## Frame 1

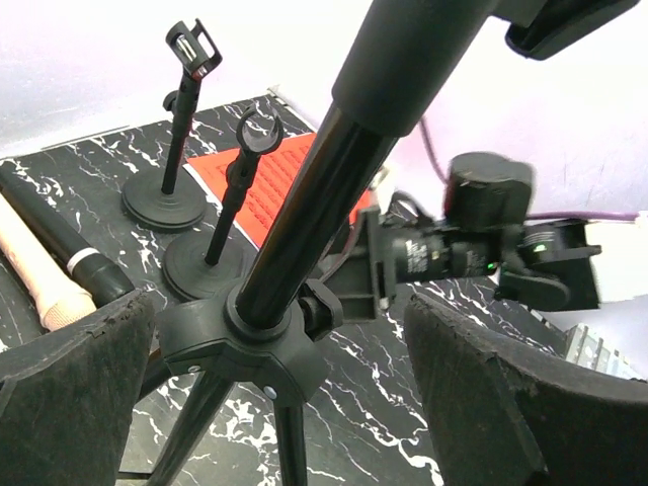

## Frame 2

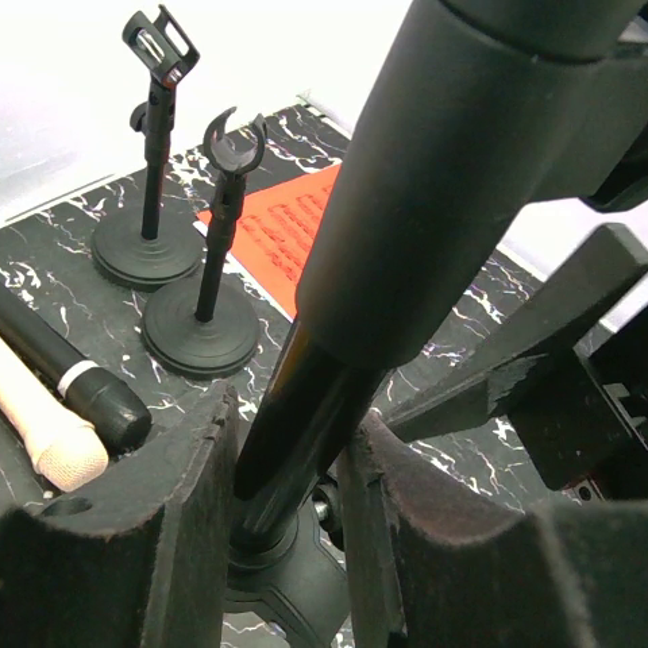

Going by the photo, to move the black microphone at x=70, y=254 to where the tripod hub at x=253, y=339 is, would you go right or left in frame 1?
right
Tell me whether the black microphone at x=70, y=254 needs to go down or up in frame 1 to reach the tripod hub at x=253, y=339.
down
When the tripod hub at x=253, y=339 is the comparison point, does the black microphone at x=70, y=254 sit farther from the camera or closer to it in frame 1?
farther
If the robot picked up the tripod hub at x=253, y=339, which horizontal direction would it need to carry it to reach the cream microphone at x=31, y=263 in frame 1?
left
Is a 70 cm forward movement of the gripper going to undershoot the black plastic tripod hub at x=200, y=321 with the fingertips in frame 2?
no
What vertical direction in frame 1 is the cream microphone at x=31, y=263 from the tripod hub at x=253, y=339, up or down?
up
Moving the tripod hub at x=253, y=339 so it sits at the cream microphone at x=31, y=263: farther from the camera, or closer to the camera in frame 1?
farther
